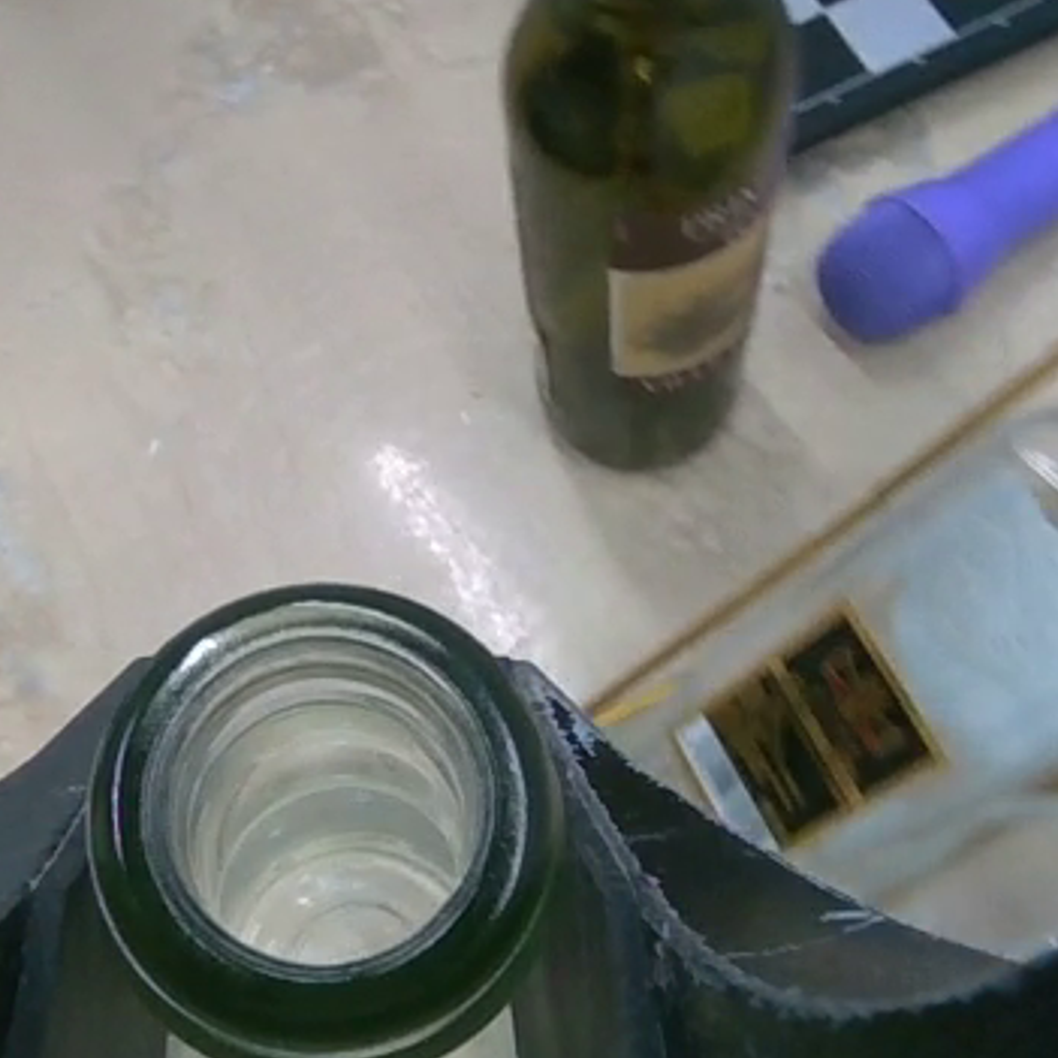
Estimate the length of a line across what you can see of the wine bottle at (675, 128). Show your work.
Real span ≈ 6.8 cm
Edges: (507, 128), (788, 128)
Span in pixels = 788 − 507 = 281 px
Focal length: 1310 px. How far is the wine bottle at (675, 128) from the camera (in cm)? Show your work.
Distance from the camera = focal length × real span ÷ span in pixels = 1310 × 6.8 ÷ 281 = 31.7 cm
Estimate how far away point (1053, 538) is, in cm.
27.7
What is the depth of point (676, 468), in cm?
47.9
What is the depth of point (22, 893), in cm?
8.1
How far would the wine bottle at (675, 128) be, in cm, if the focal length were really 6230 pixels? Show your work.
Distance from the camera = focal length × real span ÷ span in pixels = 6230 × 6.8 ÷ 281 = 150.8 cm
